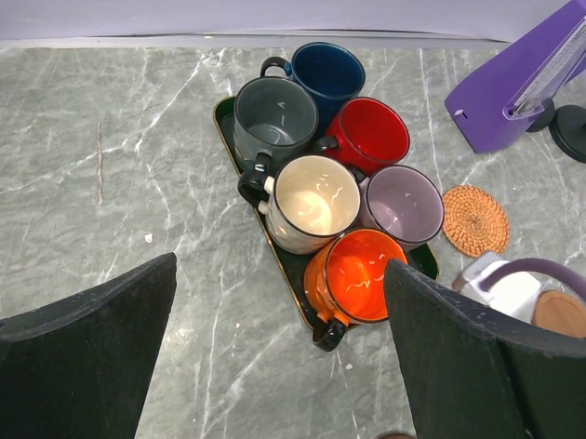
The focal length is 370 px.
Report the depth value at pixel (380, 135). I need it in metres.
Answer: Roughly 0.437 m
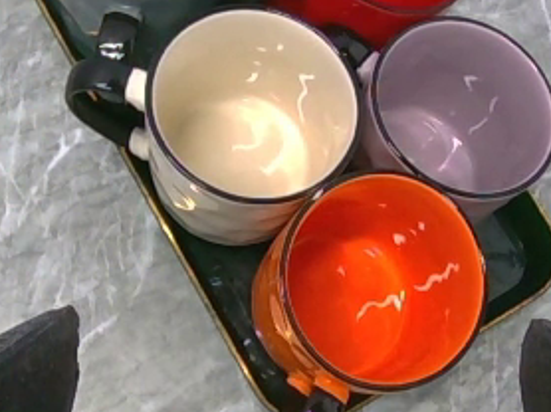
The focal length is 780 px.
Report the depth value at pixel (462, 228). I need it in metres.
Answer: Roughly 0.318 m
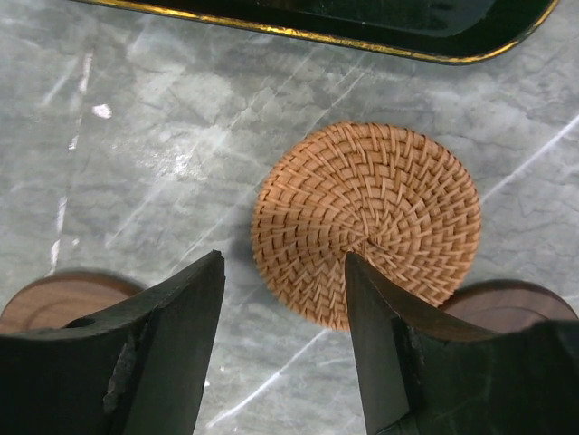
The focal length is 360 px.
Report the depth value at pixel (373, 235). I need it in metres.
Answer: Roughly 0.151 m
